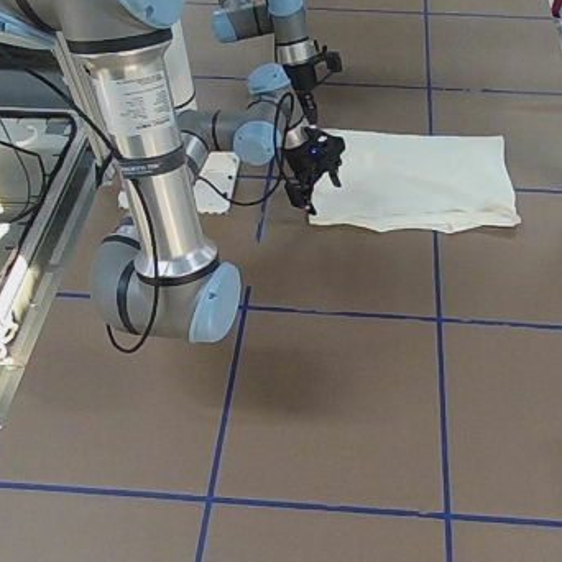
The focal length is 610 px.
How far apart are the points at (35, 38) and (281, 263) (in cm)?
70.9
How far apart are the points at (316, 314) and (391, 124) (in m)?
0.664
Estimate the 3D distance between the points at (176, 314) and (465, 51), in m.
1.394
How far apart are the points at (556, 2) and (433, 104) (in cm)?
82.4
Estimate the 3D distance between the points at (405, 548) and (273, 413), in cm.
32.8
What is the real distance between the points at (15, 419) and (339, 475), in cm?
59.6
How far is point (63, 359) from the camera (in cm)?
117.9
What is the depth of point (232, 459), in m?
1.061
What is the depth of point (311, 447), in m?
1.072
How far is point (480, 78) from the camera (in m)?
1.721
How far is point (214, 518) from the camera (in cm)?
100.3
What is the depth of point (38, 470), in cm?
104.9
